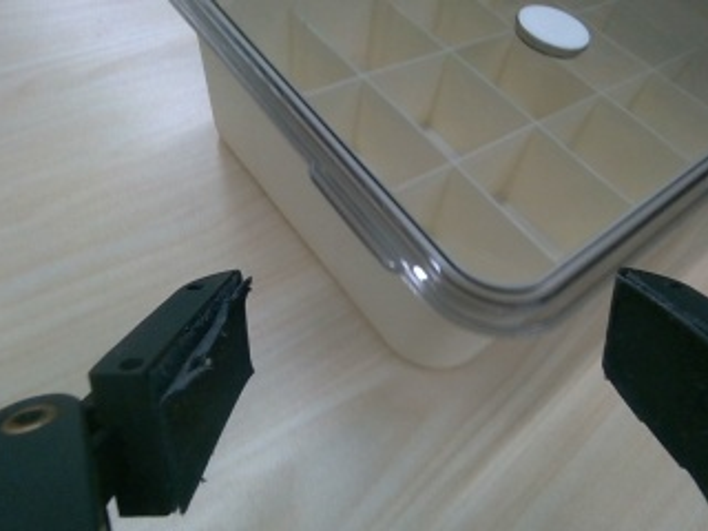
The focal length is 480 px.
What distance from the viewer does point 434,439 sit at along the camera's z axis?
18.4cm

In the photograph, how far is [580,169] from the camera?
0.21 metres

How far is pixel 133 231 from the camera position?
21.6 centimetres

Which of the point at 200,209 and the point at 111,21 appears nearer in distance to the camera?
the point at 200,209

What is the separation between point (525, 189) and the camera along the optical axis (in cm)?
24.4

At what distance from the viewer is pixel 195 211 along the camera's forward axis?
22.7 cm

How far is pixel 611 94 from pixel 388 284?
7.49 inches

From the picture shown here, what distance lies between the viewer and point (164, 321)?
78mm

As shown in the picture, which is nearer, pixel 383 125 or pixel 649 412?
pixel 649 412

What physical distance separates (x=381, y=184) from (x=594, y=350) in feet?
0.46

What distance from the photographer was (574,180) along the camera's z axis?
218 millimetres

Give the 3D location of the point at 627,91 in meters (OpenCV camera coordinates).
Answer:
(0.160, -0.102, 0.271)

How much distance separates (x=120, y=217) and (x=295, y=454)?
0.425ft

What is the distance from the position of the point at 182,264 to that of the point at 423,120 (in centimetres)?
15.6

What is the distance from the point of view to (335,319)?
0.21m

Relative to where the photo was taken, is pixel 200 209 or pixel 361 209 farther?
pixel 200 209

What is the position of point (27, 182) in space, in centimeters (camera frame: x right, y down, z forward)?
(-14.6, -3.7, 22.3)

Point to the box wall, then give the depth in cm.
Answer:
(288,175), 19.9 cm
